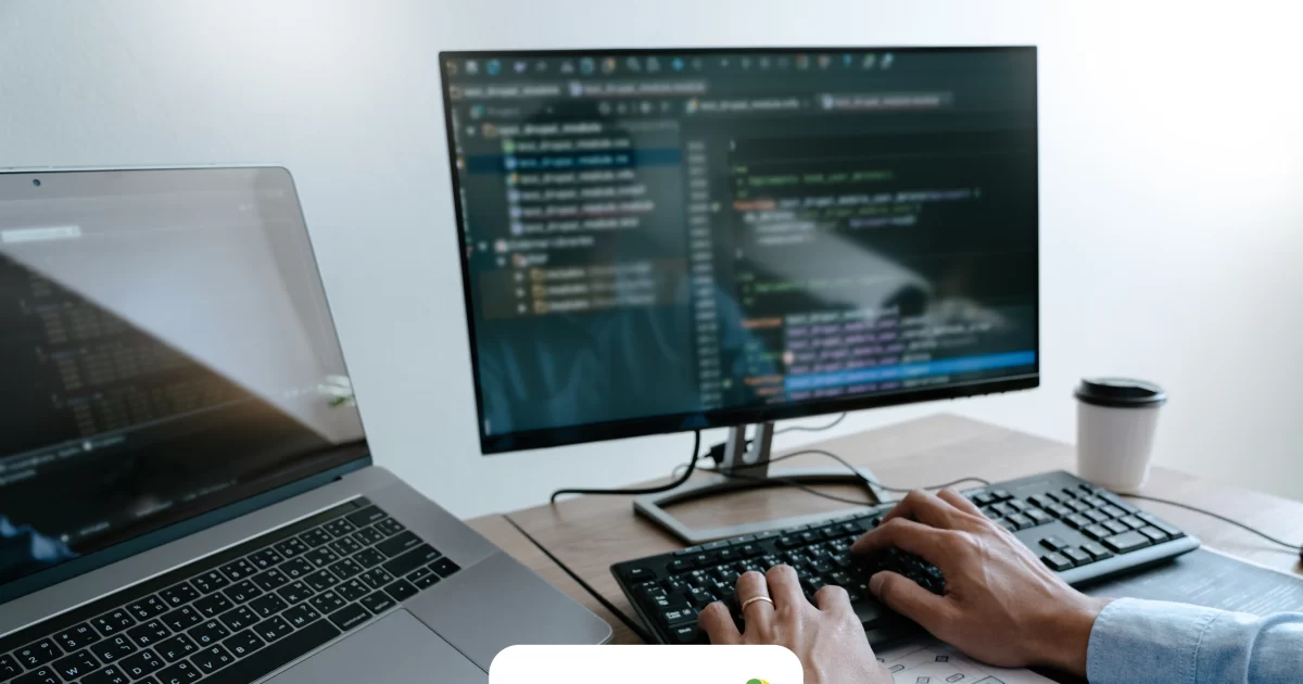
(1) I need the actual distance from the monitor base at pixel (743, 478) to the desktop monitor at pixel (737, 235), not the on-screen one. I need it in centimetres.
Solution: 22.7 centimeters.
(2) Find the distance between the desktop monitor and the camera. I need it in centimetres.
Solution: 86.0 centimeters.
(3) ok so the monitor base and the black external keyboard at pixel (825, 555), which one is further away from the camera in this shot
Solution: The monitor base.
